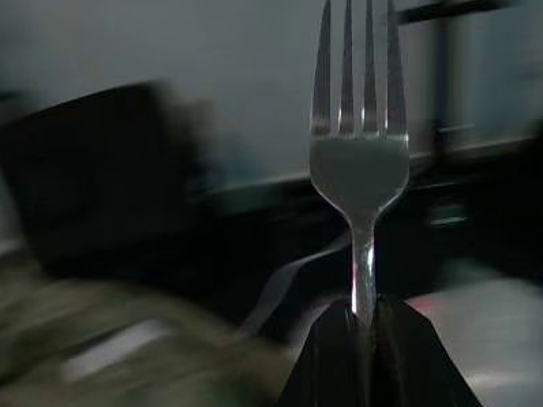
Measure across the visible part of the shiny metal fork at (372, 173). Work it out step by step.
Real size ≈ 2.1 cm
Endpoints: (311, 173), (408, 173)
Apparent size = 408 - 311 = 97 px
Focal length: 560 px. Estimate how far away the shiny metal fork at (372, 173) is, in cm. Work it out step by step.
Distance from the camera = focal length * real size / apparent size = 560 * 2.1 / 97 = 12.1 cm
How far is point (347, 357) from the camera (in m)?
0.081
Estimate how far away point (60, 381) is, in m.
0.601
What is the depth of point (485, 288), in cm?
84.1
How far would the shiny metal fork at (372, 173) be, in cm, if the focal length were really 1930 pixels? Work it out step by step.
Distance from the camera = focal length * real size / apparent size = 1930 * 2.1 / 97 = 41.8 cm
